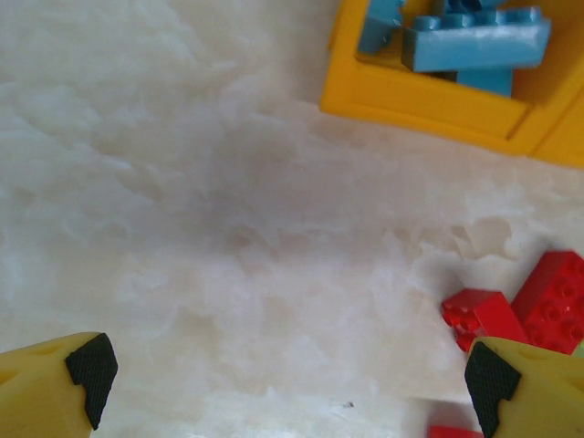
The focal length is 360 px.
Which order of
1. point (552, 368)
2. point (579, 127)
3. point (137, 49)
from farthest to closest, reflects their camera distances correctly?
1. point (137, 49)
2. point (579, 127)
3. point (552, 368)

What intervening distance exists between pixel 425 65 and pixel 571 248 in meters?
0.151

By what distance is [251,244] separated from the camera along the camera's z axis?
0.675 ft

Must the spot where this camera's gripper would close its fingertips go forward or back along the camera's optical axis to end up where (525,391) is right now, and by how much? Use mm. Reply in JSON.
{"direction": "back", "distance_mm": 22}

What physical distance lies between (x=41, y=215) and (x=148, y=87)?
9.5cm

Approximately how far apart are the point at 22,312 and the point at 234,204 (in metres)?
0.126

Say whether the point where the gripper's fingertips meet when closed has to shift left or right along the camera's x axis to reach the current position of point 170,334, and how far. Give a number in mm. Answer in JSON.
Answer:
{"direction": "left", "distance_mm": 64}

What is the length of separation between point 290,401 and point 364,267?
8.5 cm

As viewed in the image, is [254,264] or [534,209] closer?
[254,264]

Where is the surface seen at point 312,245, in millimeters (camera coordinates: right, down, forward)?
(15, 13, 209)

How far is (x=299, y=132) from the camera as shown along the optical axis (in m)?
0.217

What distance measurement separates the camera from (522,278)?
0.717ft

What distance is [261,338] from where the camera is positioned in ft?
0.654

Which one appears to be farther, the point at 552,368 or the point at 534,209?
the point at 534,209

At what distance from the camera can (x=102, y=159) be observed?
0.204 m

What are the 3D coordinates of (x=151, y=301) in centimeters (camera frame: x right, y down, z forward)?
(-7.4, 4.4, 19.6)

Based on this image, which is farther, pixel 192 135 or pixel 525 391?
pixel 192 135

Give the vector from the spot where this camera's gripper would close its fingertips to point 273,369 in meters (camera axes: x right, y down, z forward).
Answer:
(-0.008, 0.047, 0.104)

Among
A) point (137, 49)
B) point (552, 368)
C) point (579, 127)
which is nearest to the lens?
point (552, 368)

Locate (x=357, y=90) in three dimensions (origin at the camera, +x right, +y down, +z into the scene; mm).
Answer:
(36, -67, 182)

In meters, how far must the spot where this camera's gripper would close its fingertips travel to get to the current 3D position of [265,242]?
0.116

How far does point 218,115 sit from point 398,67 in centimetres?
11.7

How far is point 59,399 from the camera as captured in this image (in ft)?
0.243

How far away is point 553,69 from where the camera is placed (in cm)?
17.9

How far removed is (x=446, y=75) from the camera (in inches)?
7.85

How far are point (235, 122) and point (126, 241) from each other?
93 mm

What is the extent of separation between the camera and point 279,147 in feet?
0.705
